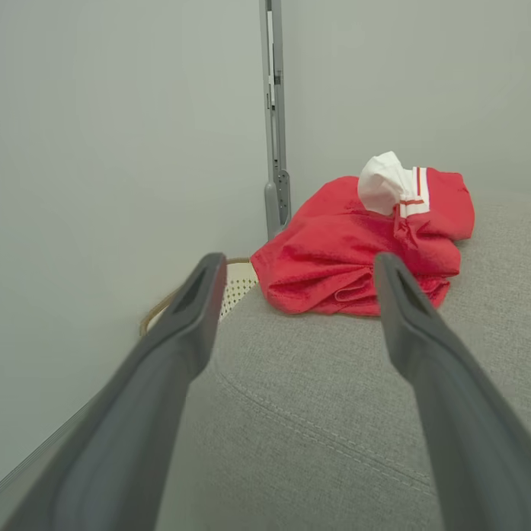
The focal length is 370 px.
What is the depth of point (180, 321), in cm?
8.0
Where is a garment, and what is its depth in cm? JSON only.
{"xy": [359, 244], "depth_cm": 34.4}
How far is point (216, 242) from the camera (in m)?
0.822
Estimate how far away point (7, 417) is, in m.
0.481
